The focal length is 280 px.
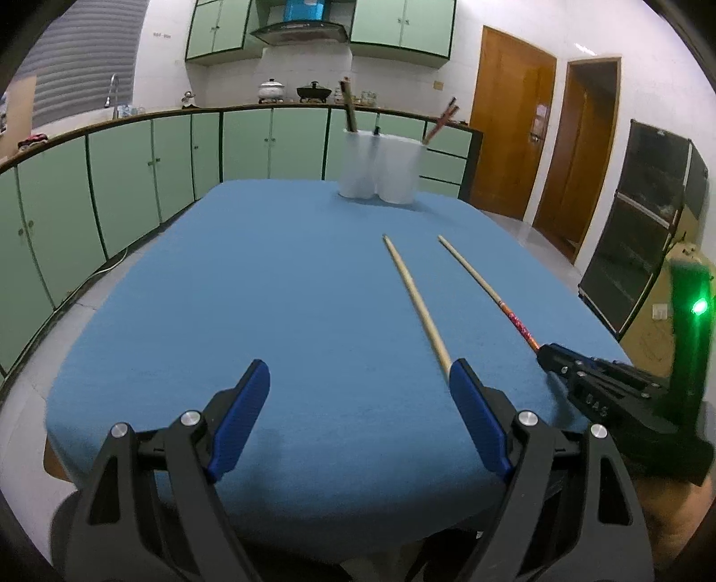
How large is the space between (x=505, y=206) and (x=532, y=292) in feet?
9.46

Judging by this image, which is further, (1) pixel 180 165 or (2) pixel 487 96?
(2) pixel 487 96

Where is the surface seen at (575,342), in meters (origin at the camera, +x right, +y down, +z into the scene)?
(0.228, 0.052, 0.222)

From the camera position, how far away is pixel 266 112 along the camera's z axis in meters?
1.77

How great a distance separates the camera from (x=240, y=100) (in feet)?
6.89

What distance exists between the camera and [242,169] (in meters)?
2.06

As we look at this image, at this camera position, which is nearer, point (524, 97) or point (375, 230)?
point (375, 230)

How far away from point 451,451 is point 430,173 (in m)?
2.21

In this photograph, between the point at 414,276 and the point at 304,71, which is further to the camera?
the point at 304,71

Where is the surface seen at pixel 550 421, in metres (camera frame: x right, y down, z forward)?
(0.137, 0.092, 0.146)

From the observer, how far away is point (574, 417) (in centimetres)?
14.8

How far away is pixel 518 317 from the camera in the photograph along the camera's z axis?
246mm

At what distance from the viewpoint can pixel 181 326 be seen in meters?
0.18

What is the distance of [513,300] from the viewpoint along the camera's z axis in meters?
0.27

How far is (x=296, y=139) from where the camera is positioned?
6.261 ft

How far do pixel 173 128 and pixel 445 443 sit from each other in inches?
80.70

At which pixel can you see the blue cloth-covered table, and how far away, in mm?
[268,290], 232 mm

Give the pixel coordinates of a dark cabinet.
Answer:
[649,214]

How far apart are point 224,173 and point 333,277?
7.892 feet
